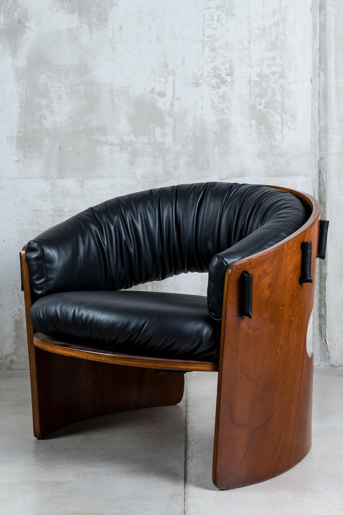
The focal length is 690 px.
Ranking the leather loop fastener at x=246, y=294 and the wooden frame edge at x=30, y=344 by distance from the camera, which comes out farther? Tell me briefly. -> The wooden frame edge sits farther back.
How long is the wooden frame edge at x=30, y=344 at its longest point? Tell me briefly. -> My estimate is 0.51 meters.
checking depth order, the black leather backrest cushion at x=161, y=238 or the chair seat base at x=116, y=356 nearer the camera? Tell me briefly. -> The closer one is the chair seat base.
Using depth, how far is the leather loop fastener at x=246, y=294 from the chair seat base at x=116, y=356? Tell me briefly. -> They're about 0.34 meters apart.
